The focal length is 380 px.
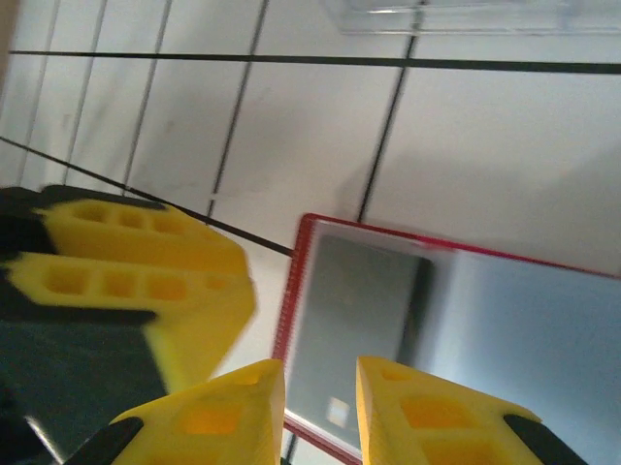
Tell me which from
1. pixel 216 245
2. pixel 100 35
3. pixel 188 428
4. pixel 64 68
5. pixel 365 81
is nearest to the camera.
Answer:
pixel 188 428

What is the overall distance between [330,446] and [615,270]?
0.436 feet

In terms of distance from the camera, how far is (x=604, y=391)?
0.381ft

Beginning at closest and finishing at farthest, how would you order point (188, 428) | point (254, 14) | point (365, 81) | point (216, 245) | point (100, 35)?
point (188, 428), point (216, 245), point (365, 81), point (254, 14), point (100, 35)

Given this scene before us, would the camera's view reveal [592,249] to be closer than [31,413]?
No

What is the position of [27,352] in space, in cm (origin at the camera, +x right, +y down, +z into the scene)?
(-6.1, 2.5, 8.2)

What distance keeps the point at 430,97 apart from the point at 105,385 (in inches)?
6.17

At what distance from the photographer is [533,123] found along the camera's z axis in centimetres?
14.1

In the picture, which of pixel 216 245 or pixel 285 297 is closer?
pixel 216 245

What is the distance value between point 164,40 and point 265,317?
216 mm

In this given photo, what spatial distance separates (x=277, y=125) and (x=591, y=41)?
139mm

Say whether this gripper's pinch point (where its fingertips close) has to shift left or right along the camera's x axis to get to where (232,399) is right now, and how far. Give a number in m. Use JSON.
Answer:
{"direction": "left", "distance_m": 0.016}

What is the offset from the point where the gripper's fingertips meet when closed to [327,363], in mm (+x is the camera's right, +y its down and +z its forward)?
(6, 22, 77)

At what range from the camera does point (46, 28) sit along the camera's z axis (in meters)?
0.40

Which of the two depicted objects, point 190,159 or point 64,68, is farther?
point 64,68

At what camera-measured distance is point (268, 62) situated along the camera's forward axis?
21.7 centimetres

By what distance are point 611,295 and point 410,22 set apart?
13.5 cm

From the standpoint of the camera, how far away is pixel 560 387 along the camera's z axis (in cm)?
12.2

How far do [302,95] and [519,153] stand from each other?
111mm

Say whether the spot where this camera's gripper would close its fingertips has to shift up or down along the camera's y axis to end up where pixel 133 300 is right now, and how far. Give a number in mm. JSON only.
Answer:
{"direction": "up", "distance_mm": 18}

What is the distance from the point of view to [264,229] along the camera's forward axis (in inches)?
8.21

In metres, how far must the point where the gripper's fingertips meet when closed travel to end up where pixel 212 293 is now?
0.04

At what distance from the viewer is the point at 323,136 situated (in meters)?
0.19

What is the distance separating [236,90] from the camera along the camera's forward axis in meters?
0.23

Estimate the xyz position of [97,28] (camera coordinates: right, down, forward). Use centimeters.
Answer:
(-18.8, -18.4, 33.4)

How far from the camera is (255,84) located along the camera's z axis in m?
0.22

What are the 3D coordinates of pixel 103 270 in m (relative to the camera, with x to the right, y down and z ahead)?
(-0.055, 0.009, 0.101)
